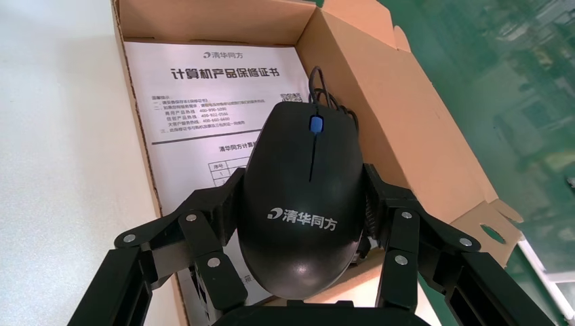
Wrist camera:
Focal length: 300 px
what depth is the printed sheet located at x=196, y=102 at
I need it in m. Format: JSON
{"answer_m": 0.246}
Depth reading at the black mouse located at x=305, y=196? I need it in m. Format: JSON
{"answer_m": 0.125}
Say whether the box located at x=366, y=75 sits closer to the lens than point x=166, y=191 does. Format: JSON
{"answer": false}
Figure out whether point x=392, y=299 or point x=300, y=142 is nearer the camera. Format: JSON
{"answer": "point x=392, y=299"}
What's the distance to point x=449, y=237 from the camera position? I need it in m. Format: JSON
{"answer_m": 0.106}
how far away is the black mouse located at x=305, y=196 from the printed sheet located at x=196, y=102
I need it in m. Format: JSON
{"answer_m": 0.161}
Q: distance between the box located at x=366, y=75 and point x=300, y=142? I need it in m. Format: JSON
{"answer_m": 0.173}
